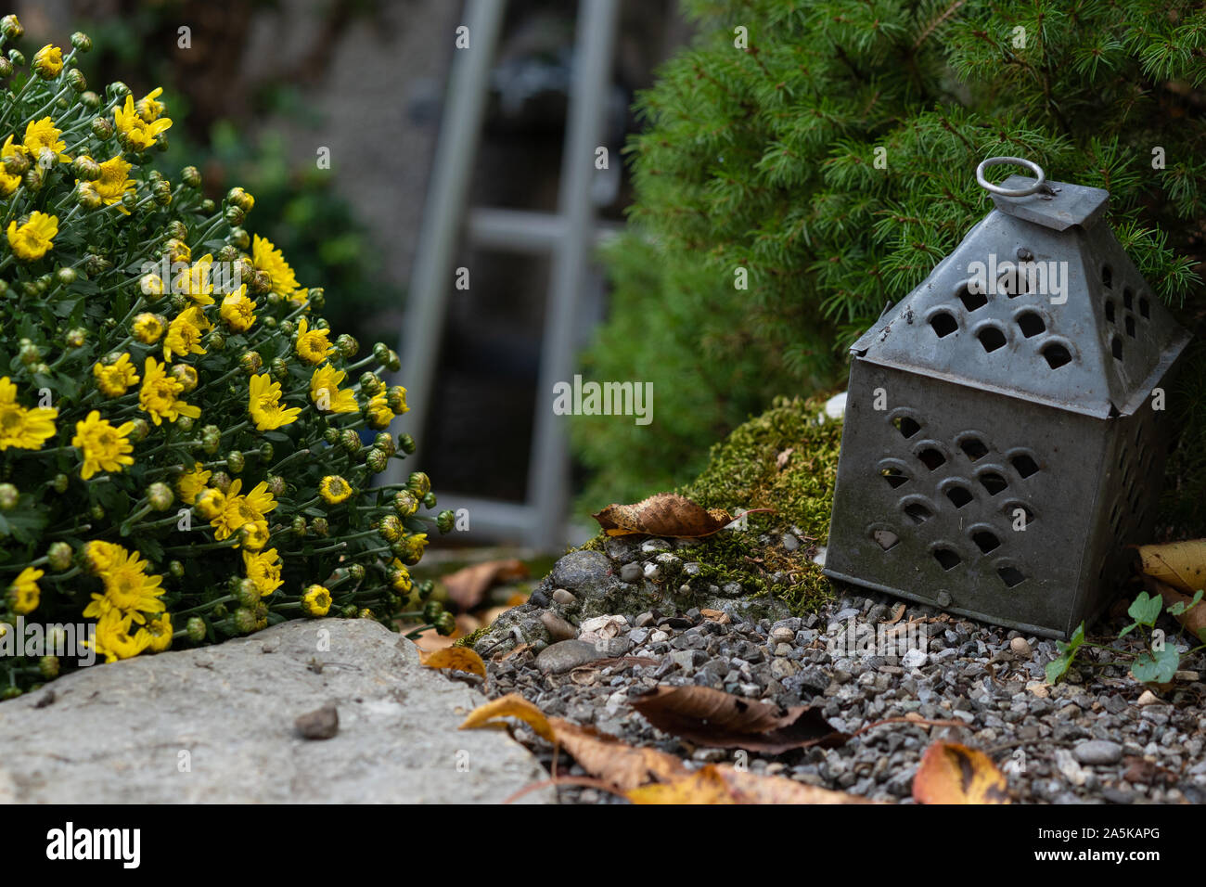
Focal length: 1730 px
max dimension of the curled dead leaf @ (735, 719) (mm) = 79
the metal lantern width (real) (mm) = 132
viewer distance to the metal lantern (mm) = 687
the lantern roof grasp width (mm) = 114
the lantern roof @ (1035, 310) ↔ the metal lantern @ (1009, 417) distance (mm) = 44
